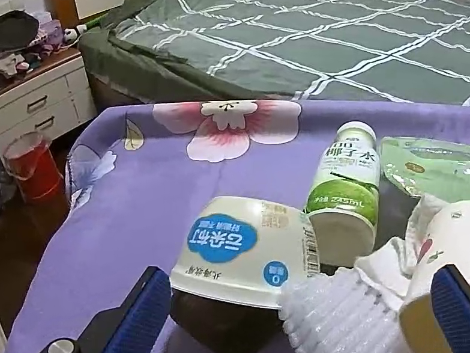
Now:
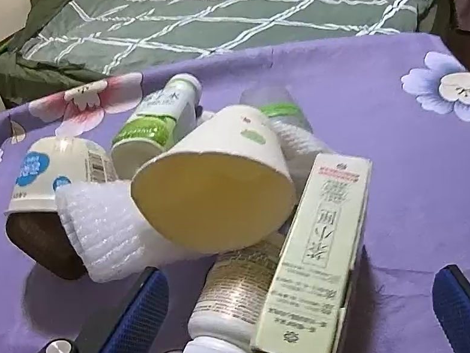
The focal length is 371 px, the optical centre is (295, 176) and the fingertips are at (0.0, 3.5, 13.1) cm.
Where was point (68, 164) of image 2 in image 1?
[281, 244]
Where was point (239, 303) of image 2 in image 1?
out of view
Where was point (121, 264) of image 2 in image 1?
out of view
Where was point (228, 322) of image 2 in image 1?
out of view
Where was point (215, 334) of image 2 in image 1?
out of view
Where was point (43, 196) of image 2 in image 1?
[250, 286]
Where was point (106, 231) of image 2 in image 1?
out of view
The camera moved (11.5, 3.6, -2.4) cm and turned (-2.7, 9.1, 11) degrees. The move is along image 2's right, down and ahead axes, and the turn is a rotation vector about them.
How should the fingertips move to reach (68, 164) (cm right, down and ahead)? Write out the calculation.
Same point in image 1: (281, 244)
Lens distortion: too large to triangulate
Estimated depth ≈ 19.9 cm
Right of the camera ≈ -14.2 cm
Down from the camera ≈ -0.7 cm
From the fingertips = (right, down, depth) - fingertips = (-14.2, -0.7, 19.9) - (0.0, 3.5, 13.1) = (-14.2, -4.2, 6.8) cm
If I closed now, would that point be between the fingertips? no
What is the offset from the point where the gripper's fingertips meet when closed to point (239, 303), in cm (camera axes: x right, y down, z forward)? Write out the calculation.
Same point in image 1: out of view, so can't triangulate
Estimated depth ≈ 16.7 cm
Right of the camera ≈ -2.6 cm
Down from the camera ≈ 6.0 cm
From the fingertips = (right, down, depth) - fingertips = (-2.6, 6.0, 16.7) - (0.0, 3.5, 13.1) = (-2.6, 2.5, 3.6) cm
If I closed now, would that point be between the fingertips? no
